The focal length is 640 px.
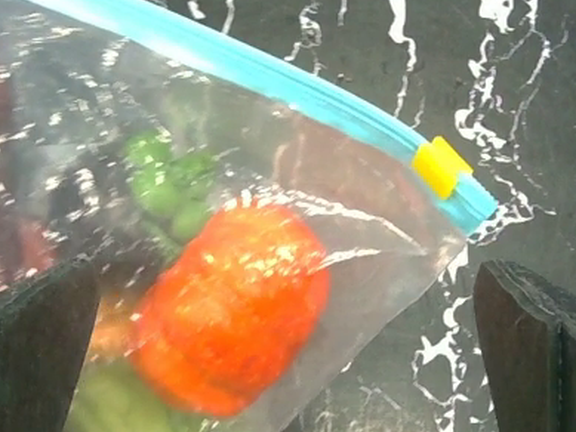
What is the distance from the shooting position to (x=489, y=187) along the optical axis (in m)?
0.344

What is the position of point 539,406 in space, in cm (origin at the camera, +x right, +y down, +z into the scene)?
(4.3, 3.2, 10.7)

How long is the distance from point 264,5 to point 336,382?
0.669ft

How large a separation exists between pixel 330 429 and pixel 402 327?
0.065 metres

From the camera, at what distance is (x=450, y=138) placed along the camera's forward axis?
13.56 inches

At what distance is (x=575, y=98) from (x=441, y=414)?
0.619ft

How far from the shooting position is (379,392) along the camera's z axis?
33.8 cm

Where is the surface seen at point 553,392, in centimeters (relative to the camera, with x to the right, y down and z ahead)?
(4.2, 2.8, 10.1)

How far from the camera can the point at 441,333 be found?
1.117ft

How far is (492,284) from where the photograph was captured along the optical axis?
0.136m

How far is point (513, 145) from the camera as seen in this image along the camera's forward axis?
13.61 inches

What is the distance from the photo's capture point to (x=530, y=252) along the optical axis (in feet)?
1.129

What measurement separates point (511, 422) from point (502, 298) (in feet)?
0.079

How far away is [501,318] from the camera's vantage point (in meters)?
0.129

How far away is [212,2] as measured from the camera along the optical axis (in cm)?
34.1

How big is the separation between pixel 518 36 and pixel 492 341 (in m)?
0.260

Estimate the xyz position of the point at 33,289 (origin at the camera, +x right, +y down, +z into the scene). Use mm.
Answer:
(-49, 14, 126)
